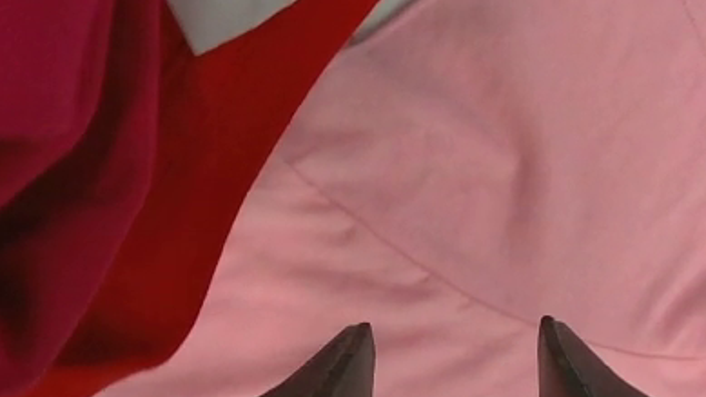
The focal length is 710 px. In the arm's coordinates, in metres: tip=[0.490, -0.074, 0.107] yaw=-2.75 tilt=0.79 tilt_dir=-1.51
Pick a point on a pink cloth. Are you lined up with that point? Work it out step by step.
Pink cloth: at (568, 140)
Going straight down, the gripper lands at: (370, 271)
Gap right in the image ≈ 0.070 m
Gap up in the image ≈ 0.043 m
Image right, in the arm's axes = (cos(yaw), sin(yaw)) = (cos(-2.75), sin(-2.75)) = (-0.924, -0.382)
Image up, in the arm's axes = (-sin(yaw), cos(yaw)) = (0.382, -0.924)
Move = gap right × image right + gap up × image up = 0.070 × (-0.924, -0.382) + 0.043 × (0.382, -0.924) = (-0.048, -0.066) m
Goal = tip + move = (0.490, -0.074) + (-0.048, -0.066) = (0.442, -0.140) m
Distance to move = √((-0.048)² + (-0.066)²) = 0.082 m
Lined up (within 0.02 m)? 0.082 ≥ 0.02, so no
